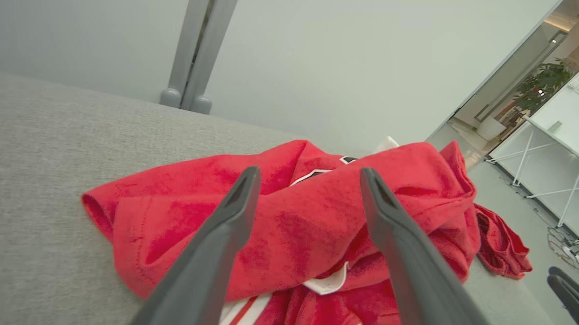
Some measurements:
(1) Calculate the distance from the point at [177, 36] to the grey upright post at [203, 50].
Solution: about 5.5cm
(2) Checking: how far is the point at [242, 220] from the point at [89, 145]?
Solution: about 20.4cm
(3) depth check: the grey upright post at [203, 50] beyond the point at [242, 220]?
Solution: yes
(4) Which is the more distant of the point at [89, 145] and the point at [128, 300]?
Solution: the point at [89, 145]
